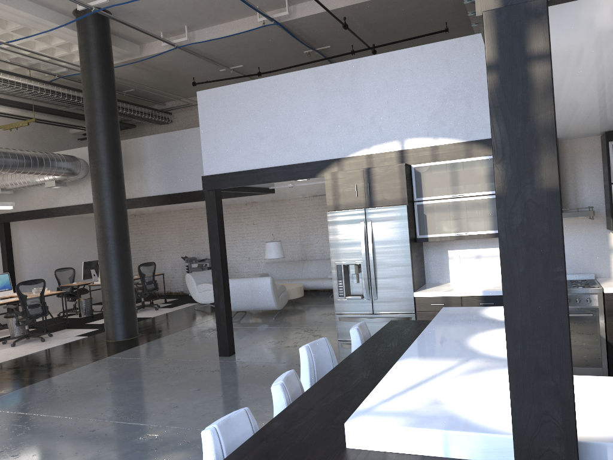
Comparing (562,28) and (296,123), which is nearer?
(562,28)

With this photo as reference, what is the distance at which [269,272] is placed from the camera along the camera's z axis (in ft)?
42.2

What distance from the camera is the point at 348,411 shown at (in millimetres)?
2224

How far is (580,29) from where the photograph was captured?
1.90m

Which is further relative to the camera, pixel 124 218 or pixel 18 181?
pixel 18 181

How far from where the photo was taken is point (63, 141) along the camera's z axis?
13444 mm

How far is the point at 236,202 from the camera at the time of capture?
12.7 meters

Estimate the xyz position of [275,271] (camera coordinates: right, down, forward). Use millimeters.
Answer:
(-759, 792, 12812)

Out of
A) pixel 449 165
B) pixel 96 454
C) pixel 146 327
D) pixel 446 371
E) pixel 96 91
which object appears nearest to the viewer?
pixel 446 371

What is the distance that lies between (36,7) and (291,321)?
6453mm

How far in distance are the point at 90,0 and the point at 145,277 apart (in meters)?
5.74

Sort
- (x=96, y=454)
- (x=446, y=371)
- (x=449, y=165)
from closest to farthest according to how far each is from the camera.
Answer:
(x=446, y=371) → (x=96, y=454) → (x=449, y=165)

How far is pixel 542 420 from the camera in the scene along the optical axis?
1413 mm

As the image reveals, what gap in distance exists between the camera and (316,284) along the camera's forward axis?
1163 cm

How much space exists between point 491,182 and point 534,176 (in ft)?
13.4

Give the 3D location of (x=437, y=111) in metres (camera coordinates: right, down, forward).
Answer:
(1.43, -1.37, 5.76)

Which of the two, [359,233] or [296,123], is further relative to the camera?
[296,123]

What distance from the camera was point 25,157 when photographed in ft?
27.3

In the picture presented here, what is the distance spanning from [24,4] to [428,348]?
8.32 metres

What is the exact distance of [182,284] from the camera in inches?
565

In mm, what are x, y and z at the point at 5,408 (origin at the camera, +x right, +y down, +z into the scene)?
(-3141, 1777, 5532)

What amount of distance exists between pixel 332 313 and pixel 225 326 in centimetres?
304

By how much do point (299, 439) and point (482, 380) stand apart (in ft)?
2.65
